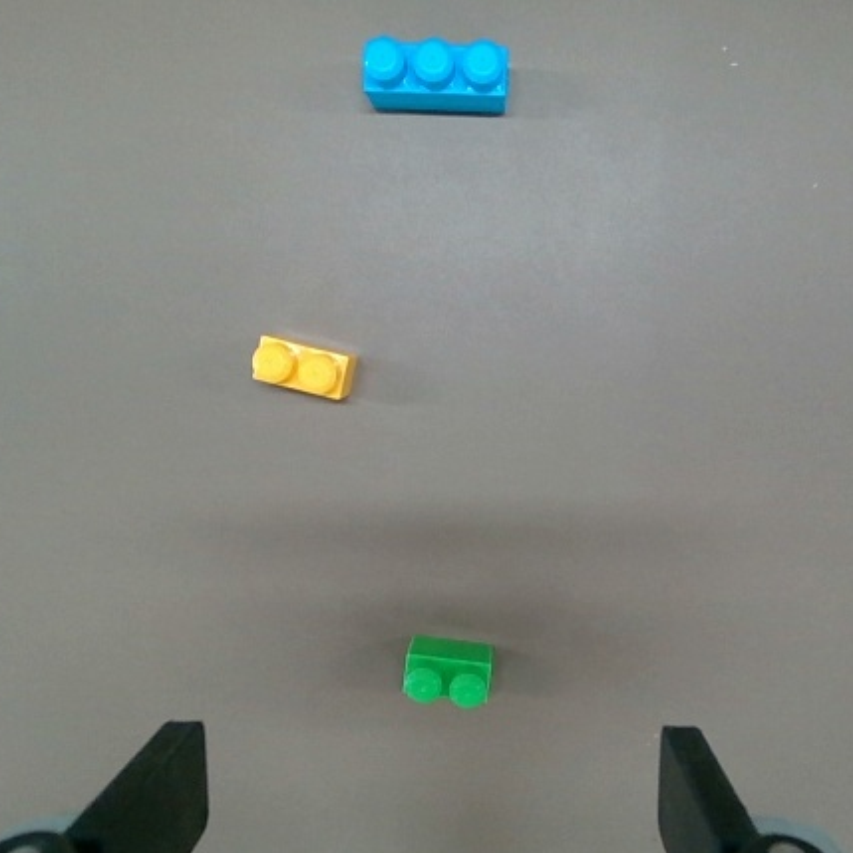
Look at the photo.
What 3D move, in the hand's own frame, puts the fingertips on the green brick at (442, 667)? 2.1 centimetres left; 12.7 centimetres down; 38.3 centimetres forward
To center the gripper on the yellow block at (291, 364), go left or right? left
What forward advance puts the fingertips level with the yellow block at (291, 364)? 36.6 centimetres
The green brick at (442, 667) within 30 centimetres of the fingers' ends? no
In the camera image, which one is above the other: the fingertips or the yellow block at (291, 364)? the yellow block at (291, 364)
